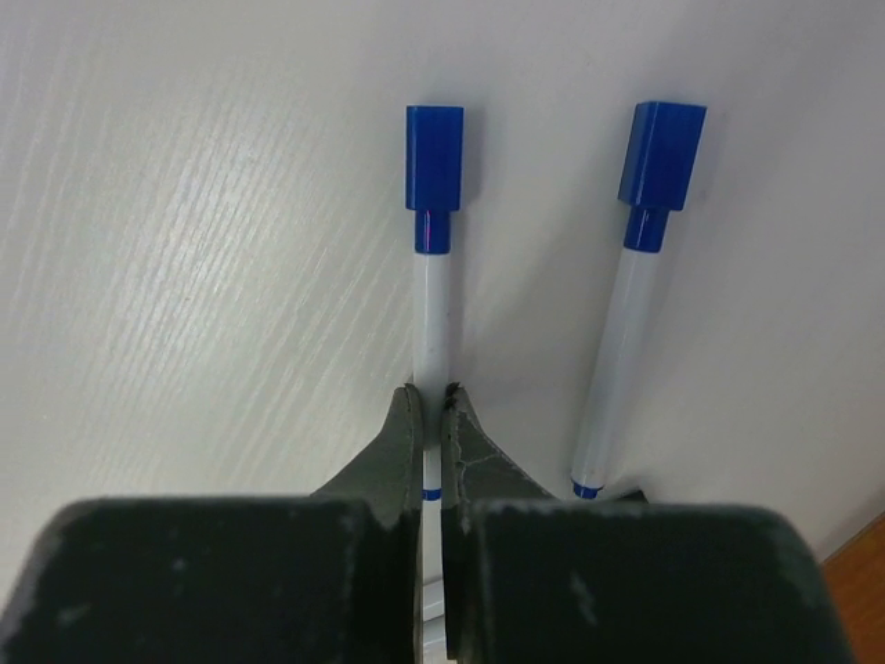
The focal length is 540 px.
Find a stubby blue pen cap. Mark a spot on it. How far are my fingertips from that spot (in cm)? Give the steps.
Where the fingertips would meet: pixel (435, 394), depth ≈ 14.9 cm
Stubby blue pen cap: pixel (434, 127), depth ≈ 11.7 cm
Forward = object depth - fingertip depth = 11.7 - 14.9 = -3.2 cm
Right of the fingertips ≈ 0.0 cm
Down from the fingertips ≈ -6.2 cm
Distance = √(forward² + right² + down²) = √((-3.2)² + 0.0² + (-6.2)²) = 7.0 cm
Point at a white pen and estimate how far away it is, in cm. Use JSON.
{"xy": [665, 137], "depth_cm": 12.1}
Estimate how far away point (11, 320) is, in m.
0.149
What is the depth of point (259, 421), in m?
0.157
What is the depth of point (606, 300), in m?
0.143
